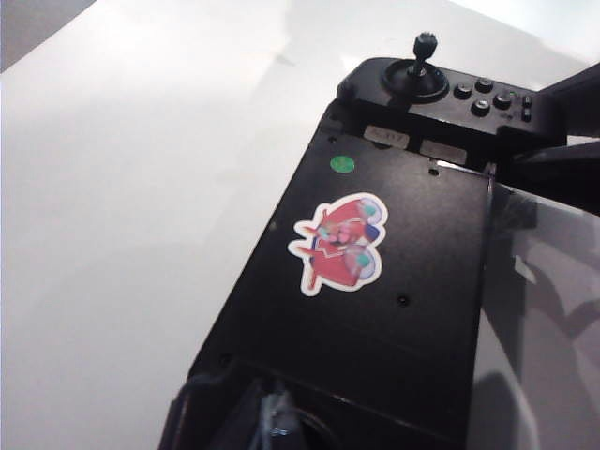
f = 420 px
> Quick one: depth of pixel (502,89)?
20.1cm
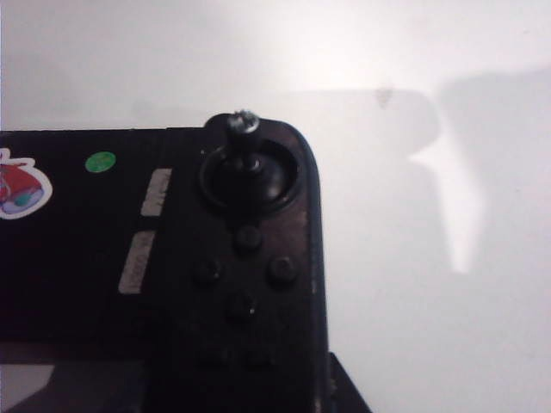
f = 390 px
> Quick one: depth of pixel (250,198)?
10.1cm
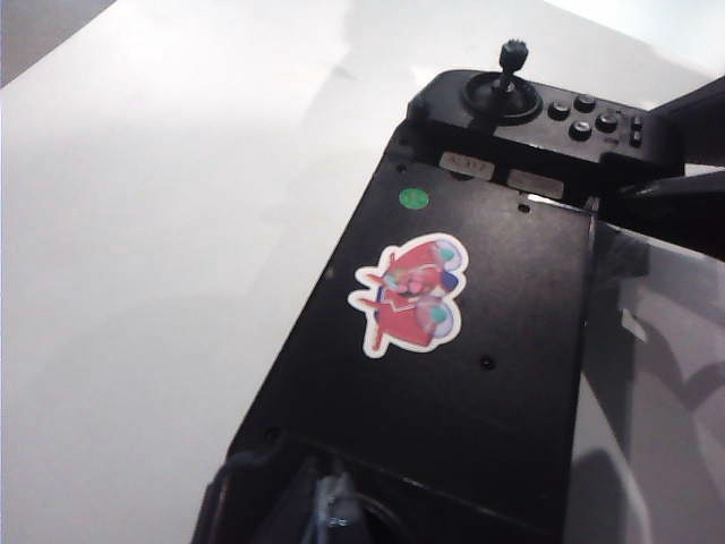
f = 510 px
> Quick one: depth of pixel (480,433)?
12.8cm
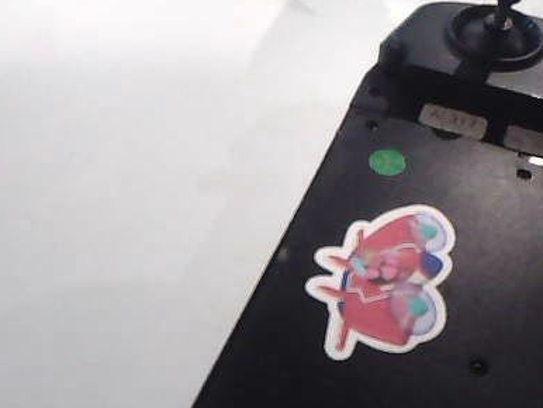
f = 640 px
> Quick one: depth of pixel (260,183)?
20.5cm
